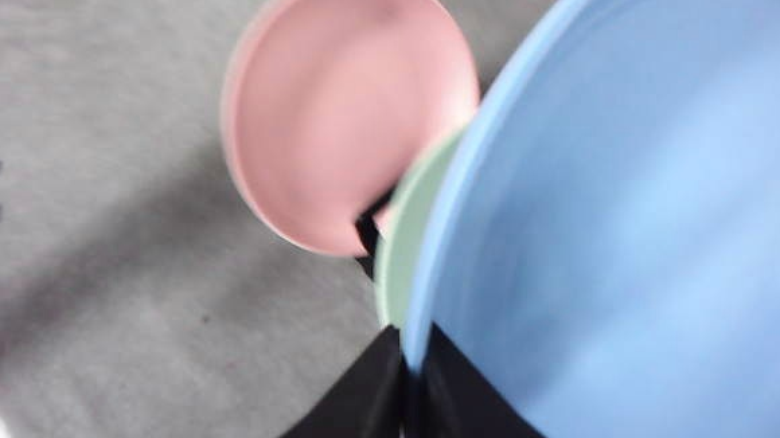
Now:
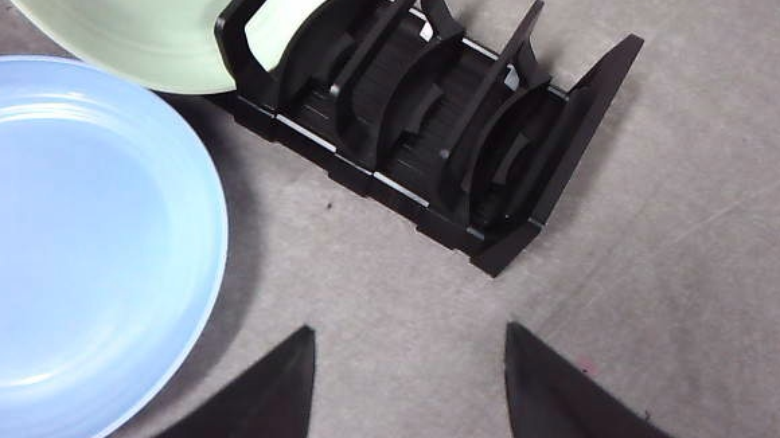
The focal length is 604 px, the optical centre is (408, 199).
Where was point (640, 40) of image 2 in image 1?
out of view
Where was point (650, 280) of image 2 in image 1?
out of view
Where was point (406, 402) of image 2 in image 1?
out of view
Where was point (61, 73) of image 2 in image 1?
hidden
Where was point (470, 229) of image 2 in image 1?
out of view
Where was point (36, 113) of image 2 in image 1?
hidden
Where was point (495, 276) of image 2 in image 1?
out of view
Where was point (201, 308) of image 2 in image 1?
out of view
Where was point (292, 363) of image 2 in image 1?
on the gripper
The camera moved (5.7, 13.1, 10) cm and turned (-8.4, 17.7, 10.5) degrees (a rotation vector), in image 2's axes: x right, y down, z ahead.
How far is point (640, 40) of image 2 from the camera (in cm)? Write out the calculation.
Same point in image 1: out of view, so can't triangulate
Depth by eye: about 29.8 cm
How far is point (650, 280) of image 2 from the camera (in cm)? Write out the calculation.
Same point in image 1: out of view, so can't triangulate
Depth by eye: about 33.6 cm
